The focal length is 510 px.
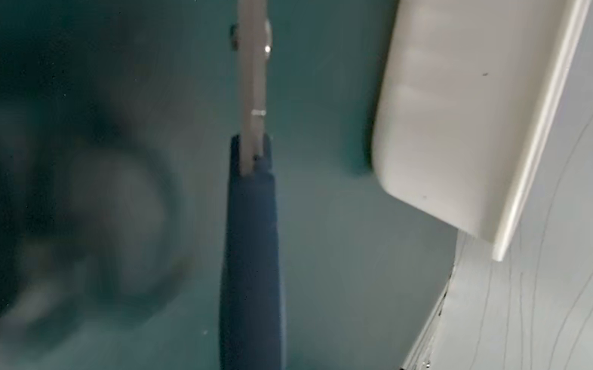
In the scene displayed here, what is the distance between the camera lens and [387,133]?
0.222 metres

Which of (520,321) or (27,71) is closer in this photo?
(27,71)

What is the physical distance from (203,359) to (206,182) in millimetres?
58

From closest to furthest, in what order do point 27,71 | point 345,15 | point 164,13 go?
1. point 27,71
2. point 164,13
3. point 345,15

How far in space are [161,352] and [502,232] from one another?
0.133 m

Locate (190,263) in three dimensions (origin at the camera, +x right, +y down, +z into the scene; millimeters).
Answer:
(-29, 19, 135)

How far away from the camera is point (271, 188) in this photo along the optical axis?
0.285ft

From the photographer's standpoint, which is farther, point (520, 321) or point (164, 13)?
point (520, 321)

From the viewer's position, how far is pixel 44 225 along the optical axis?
3.49 inches

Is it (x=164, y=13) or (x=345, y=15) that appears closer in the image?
(x=164, y=13)

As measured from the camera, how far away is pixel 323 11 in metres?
0.157

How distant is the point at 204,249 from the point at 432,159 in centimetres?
11.0

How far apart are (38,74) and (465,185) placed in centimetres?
16.7

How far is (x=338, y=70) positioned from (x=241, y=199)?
0.108 metres

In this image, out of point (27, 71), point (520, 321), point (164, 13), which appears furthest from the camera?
point (520, 321)

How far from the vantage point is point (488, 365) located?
28.57 inches

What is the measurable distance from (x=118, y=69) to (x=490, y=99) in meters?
0.144

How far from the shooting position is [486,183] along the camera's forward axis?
0.648 ft

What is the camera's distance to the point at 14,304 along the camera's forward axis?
8.9cm

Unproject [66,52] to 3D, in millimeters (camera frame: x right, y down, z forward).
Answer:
(-39, -21, 80)

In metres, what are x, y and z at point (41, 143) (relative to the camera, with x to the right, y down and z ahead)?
(-0.043, -0.007, 0.082)

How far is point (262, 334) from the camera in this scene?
82mm

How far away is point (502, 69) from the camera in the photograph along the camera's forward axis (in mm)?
185
